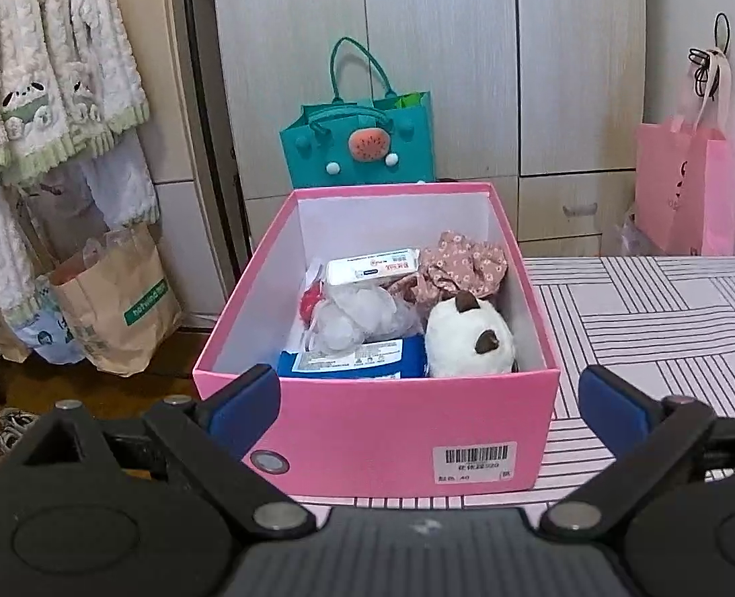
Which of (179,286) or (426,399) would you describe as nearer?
(426,399)

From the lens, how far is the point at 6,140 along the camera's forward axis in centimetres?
78.1

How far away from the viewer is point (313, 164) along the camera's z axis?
3.272 feet

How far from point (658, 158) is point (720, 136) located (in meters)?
0.185

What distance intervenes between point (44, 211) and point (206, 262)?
1.961 feet

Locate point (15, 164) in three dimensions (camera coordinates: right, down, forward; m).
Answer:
(-0.754, -0.257, 0.841)

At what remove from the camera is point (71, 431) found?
0.272 ft

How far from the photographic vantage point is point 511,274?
380 millimetres

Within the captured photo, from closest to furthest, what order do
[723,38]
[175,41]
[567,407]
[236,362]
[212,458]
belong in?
[212,458]
[236,362]
[567,407]
[723,38]
[175,41]

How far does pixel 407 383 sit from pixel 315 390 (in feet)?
0.160

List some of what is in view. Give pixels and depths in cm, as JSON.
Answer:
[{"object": "pink box", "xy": [378, 430], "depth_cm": 27.6}, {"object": "wardrobe", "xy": [438, 7], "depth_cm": 98.3}, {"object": "striped table", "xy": [687, 323], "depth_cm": 42.8}]

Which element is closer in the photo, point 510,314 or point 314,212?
point 510,314

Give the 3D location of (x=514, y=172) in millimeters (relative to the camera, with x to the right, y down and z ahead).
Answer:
(367, -316, 1197)

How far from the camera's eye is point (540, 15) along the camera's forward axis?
3.216ft

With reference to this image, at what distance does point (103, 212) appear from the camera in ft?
4.137

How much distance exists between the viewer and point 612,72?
1042mm

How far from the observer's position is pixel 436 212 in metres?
0.498

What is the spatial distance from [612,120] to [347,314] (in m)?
1.059
